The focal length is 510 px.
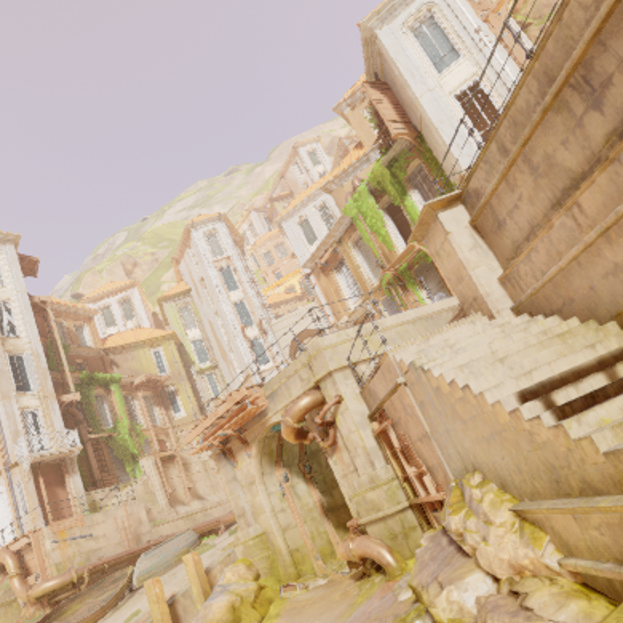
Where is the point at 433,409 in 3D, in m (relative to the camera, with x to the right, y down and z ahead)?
(2.24, 1.85, 9.57)

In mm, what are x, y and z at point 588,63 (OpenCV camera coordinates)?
(3792, -3401, 7495)

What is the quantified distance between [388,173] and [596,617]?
2217 centimetres

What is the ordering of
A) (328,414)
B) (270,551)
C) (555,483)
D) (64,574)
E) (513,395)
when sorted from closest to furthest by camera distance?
(555,483) → (513,395) → (328,414) → (270,551) → (64,574)

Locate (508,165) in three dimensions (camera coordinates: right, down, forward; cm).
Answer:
(351, -260, 958)

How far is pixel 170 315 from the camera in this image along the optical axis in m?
50.5

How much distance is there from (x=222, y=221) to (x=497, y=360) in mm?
44050

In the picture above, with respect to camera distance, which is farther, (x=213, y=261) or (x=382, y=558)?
(x=213, y=261)

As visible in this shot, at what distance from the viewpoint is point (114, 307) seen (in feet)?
184

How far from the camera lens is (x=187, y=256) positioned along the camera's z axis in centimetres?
5106

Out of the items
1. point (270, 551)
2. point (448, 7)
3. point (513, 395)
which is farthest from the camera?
point (448, 7)

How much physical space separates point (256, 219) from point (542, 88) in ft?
230

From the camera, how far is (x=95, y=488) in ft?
103

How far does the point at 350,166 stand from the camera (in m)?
31.9

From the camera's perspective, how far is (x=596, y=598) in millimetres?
5912

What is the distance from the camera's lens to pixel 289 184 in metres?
75.9

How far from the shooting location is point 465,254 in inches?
439

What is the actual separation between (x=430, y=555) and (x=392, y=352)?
398cm

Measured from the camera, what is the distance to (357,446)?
541 inches

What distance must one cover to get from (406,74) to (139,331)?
34252 millimetres

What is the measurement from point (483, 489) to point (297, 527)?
11105 mm

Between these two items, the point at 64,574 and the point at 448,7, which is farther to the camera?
the point at 448,7
